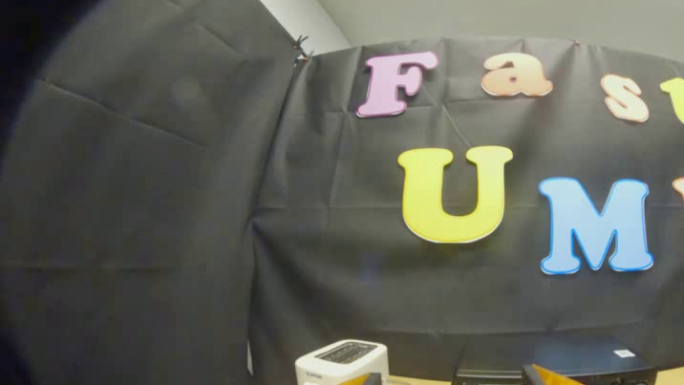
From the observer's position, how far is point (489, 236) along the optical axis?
2.559ft

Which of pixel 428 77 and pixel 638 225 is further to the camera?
pixel 428 77

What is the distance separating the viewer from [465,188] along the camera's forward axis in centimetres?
87.0

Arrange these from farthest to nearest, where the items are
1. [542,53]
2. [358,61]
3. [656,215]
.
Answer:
1. [358,61]
2. [542,53]
3. [656,215]

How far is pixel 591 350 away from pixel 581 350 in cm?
2.2

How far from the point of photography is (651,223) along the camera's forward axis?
0.553 m

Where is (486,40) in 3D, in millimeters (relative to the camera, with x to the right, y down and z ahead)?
(557, -798, 1102)

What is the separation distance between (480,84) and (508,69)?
0.497 ft

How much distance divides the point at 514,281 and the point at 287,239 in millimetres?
731

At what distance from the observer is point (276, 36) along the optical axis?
1332 mm

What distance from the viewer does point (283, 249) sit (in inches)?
39.83

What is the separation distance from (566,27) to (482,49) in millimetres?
1475

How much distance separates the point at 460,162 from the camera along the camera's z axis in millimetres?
910

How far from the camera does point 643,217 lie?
0.574 m

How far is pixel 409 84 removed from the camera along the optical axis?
44.86 inches

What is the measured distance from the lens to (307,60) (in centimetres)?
142.3

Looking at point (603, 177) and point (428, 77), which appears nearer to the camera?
point (603, 177)

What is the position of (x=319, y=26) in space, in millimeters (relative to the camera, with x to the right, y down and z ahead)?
(-347, -1692, 2410)

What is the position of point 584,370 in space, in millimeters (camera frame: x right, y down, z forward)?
(357, 317, 286)

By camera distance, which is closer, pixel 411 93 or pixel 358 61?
pixel 411 93

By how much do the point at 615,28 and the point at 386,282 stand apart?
2625mm

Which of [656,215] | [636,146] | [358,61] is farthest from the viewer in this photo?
[358,61]

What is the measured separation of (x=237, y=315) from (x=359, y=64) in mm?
1225
